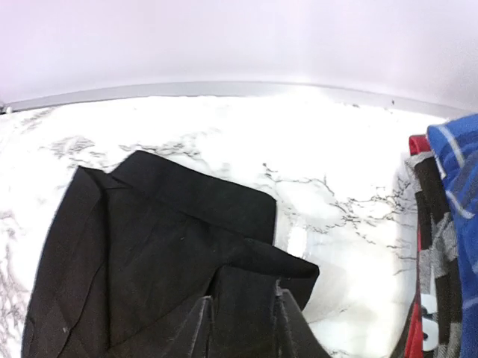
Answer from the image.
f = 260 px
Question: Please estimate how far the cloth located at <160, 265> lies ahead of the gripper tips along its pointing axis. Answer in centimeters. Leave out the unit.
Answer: 8.6

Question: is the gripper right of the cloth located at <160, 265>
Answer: Yep.

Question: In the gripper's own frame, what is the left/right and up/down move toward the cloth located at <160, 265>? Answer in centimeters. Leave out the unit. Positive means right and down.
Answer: (-6.1, 6.5)

